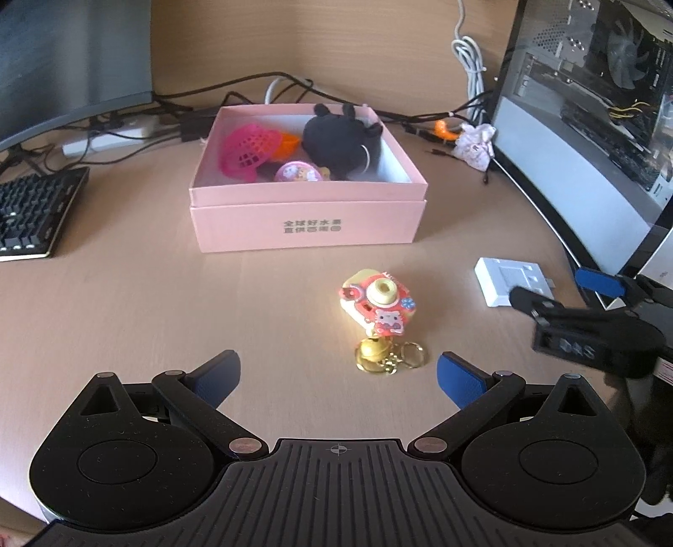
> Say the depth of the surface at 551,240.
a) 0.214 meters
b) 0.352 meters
b) 0.352 meters
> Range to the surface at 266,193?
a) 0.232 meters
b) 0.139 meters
a) 0.232 meters
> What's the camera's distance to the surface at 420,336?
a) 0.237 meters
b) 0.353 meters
a) 0.237 meters
